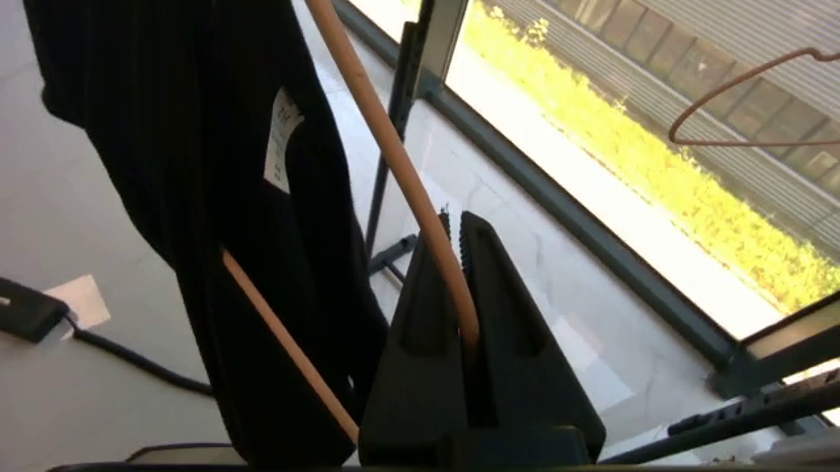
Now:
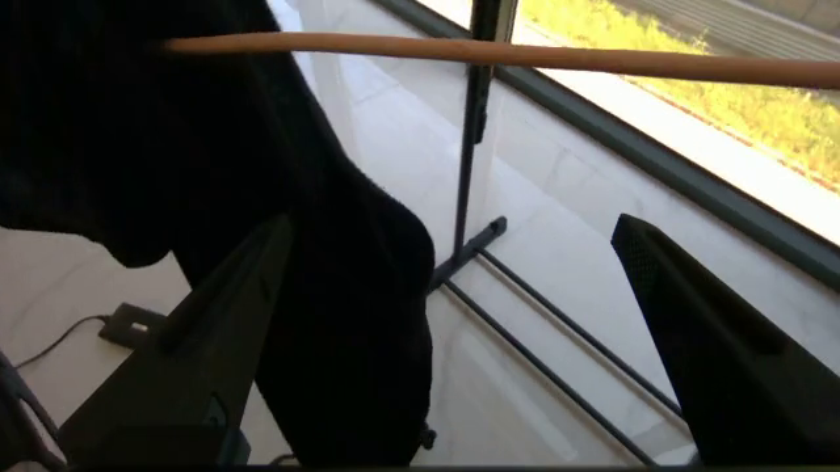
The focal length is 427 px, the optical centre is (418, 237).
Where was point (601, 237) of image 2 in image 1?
hidden
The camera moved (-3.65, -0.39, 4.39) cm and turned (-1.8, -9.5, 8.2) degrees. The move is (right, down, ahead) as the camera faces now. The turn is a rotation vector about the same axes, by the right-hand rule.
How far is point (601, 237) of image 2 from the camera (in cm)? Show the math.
Same point in image 1: hidden, so can't triangulate
Estimated depth ≈ 99.5 cm
